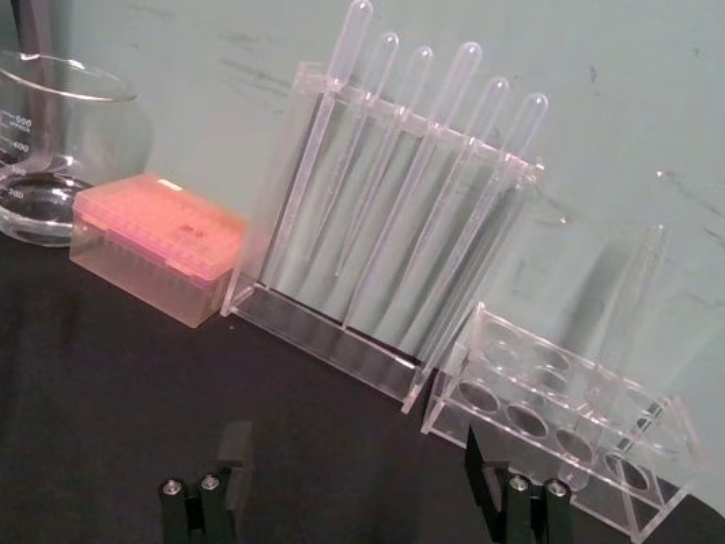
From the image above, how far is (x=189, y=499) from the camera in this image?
134mm

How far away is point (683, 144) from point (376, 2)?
8.49 inches

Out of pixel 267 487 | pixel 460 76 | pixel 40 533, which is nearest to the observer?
pixel 40 533

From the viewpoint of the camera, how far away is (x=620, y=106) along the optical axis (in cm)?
34.0

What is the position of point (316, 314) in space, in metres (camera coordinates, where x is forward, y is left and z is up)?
(0.434, 0.038, -0.035)

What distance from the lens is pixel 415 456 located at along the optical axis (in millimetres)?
340

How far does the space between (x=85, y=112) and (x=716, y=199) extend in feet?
1.345

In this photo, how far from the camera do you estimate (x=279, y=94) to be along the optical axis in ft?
1.293

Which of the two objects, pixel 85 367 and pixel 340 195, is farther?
pixel 340 195

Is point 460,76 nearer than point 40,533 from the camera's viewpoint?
No

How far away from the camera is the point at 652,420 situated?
1.306 ft

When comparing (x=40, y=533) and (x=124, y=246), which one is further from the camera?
(x=124, y=246)

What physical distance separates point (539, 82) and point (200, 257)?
9.77 inches

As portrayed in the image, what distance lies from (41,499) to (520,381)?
10.78 inches

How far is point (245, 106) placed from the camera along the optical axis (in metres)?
0.404

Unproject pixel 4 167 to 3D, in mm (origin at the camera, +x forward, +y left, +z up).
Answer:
(351, 244, 71)

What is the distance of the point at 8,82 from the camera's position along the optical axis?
323 millimetres

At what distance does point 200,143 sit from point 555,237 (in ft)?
0.916

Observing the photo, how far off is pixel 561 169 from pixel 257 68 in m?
0.227

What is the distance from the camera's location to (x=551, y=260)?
387mm

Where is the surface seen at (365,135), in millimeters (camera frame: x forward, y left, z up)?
(385, -2, 98)

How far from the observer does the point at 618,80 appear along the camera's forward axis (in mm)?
336

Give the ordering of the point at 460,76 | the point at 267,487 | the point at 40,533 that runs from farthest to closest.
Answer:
the point at 460,76, the point at 267,487, the point at 40,533
